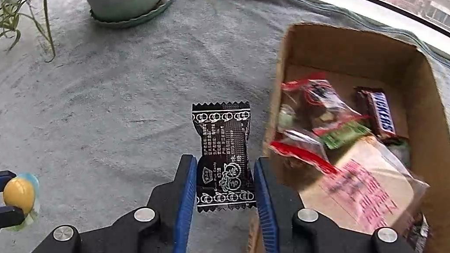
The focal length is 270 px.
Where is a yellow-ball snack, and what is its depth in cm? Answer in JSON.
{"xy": [18, 191], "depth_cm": 14.0}
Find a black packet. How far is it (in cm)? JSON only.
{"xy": [222, 153], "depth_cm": 12.2}
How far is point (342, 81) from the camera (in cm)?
29.5
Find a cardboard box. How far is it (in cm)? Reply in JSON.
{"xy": [438, 153], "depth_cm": 18.8}
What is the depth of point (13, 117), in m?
0.301
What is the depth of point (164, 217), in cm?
7.9
